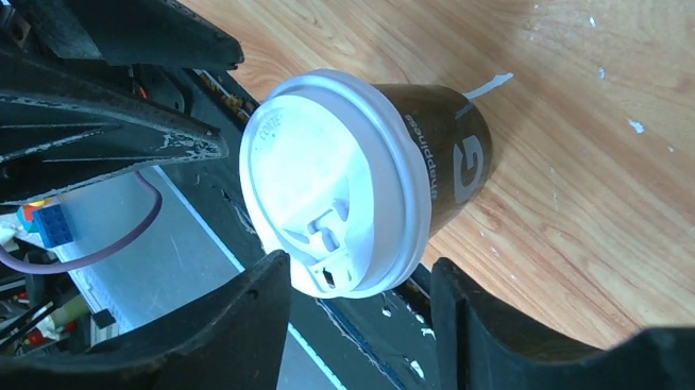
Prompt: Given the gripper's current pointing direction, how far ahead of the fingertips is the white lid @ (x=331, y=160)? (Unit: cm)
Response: 2.8 centimetres ahead.

